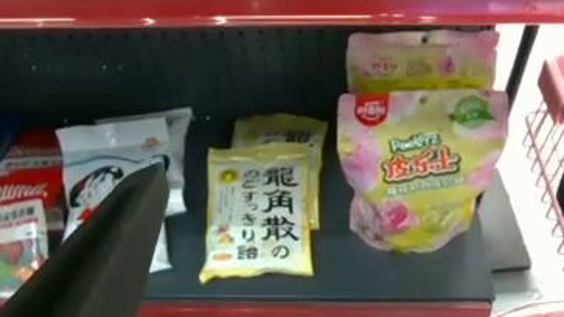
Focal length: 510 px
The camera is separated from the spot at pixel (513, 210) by 1.154m.
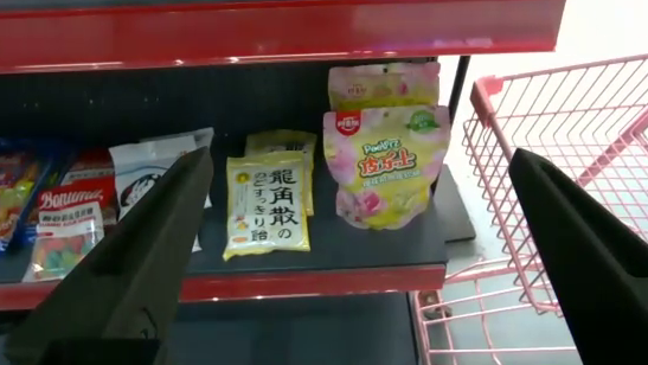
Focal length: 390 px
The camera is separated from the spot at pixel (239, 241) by 0.594m.
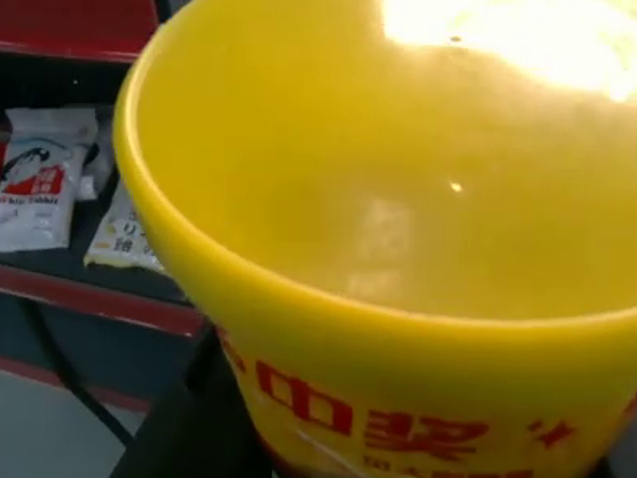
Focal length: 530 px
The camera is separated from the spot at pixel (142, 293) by 0.656m.
